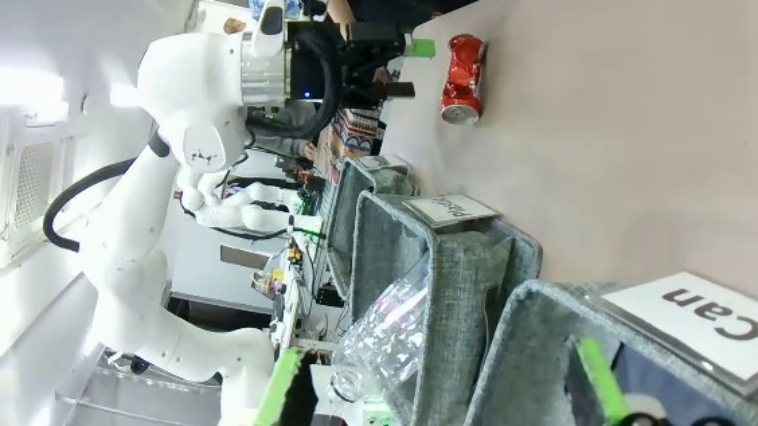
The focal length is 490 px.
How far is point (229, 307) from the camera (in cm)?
463.9
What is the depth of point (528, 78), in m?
0.54
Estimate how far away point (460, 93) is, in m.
0.62
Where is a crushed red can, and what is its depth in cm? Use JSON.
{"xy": [461, 101], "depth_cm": 62.1}
